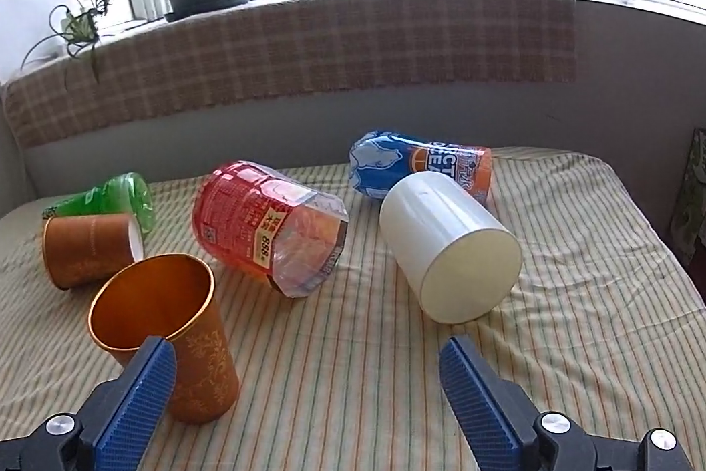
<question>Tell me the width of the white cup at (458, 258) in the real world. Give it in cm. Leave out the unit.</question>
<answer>6.6</answer>
